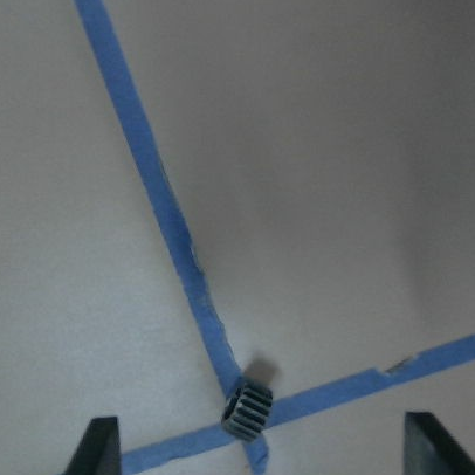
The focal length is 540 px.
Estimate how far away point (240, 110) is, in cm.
20.1
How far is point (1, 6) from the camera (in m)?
0.201
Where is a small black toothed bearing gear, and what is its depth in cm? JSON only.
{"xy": [248, 405], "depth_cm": 20.9}
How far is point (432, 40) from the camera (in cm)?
19.4
